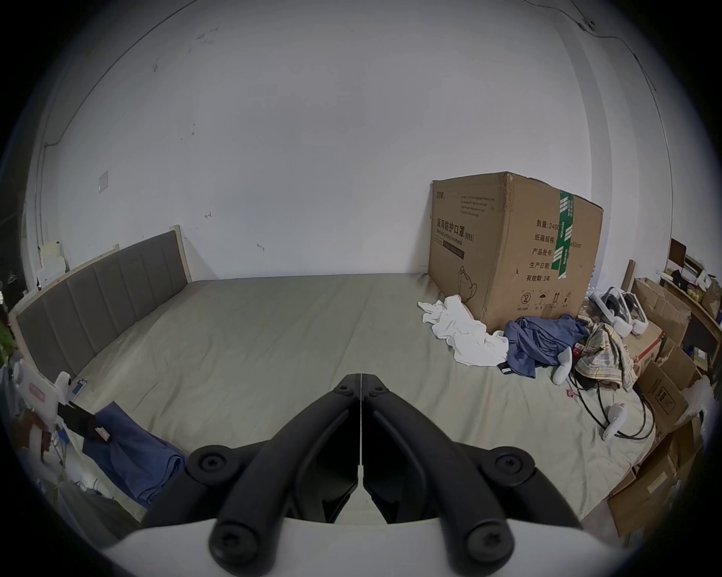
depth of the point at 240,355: 53.2 centimetres.
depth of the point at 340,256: 112.1 centimetres.
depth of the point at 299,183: 96.2 centimetres.
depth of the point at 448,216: 81.1 centimetres.
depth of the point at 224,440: 29.3 centimetres.
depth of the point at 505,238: 46.9 centimetres.
